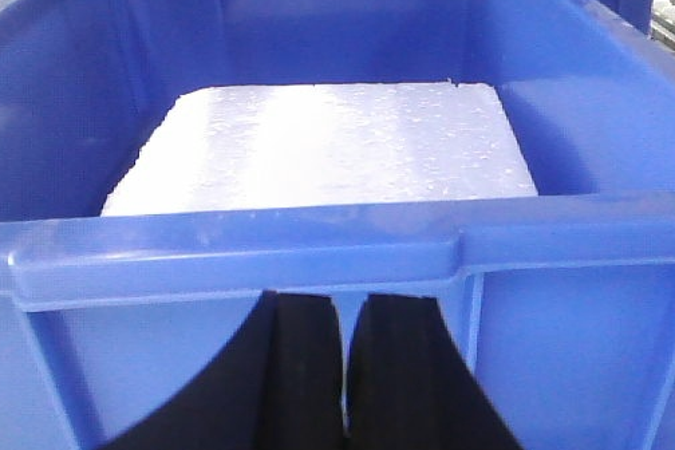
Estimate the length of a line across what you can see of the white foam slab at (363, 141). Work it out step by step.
Real size ≈ 24.1 cm
Opposite edges: (141, 152), (513, 135)
Size in the image = √((513 − 141)² + (152 − 135)²) = 372 px
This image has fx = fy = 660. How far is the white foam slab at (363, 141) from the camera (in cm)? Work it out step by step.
Depth = focal length × real size ÷ size in the image = 660 × 24.1 ÷ 372 = 42.8 cm
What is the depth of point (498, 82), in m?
0.516
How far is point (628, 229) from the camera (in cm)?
18.1
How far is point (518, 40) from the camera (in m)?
0.465
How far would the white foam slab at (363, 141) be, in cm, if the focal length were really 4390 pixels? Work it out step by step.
Depth = focal length × real size ÷ size in the image = 4390 × 24.1 ÷ 372 = 284.4 cm
